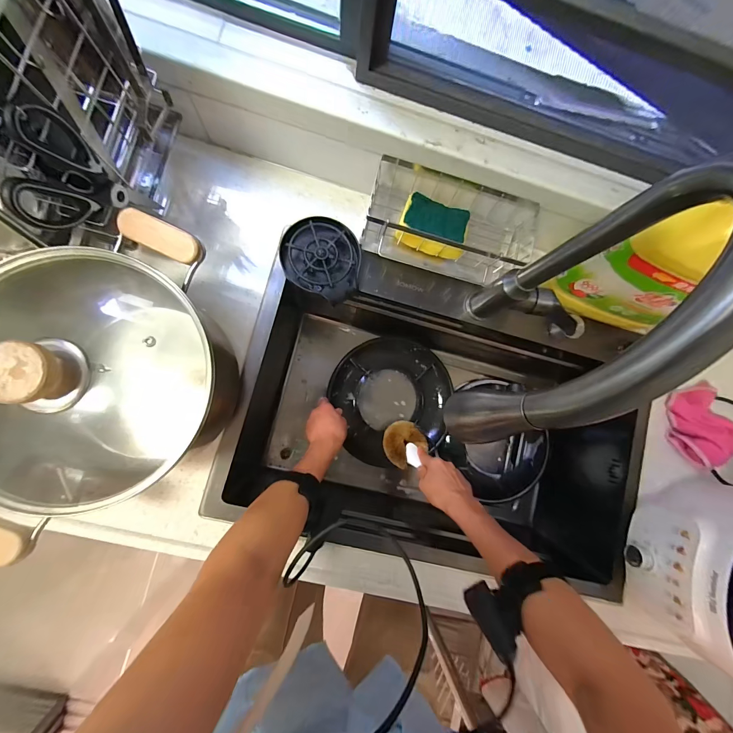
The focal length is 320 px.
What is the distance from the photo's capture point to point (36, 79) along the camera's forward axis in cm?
26.2

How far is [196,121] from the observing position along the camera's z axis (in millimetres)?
451

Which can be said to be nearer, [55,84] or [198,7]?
[55,84]

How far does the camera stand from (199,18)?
37.5cm

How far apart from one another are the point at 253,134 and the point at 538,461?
0.822 metres

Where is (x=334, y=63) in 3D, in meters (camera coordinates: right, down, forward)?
(-0.040, -0.379, 0.396)

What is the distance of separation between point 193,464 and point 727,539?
71.8cm

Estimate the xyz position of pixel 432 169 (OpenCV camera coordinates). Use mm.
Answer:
(91, -273, 437)

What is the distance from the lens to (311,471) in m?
0.440

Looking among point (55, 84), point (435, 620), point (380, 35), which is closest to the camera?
point (55, 84)

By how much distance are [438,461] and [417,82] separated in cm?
54.4

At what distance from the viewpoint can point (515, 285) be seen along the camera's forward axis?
41.1cm

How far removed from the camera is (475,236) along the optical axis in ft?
1.709

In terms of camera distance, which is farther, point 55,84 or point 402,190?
point 402,190

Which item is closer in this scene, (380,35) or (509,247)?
(380,35)

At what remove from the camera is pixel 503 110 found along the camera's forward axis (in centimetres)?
41.1

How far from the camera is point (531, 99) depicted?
42.6 cm

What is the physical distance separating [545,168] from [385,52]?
0.802 feet

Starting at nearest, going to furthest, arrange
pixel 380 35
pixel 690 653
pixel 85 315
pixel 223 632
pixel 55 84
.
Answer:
pixel 223 632 → pixel 55 84 → pixel 380 35 → pixel 85 315 → pixel 690 653

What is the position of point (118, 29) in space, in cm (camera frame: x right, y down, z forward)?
(-24.6, -33.4, 31.5)

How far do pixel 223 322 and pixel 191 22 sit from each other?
1.166 feet

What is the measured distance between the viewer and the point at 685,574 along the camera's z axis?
42.2 centimetres

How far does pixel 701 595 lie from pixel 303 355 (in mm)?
707
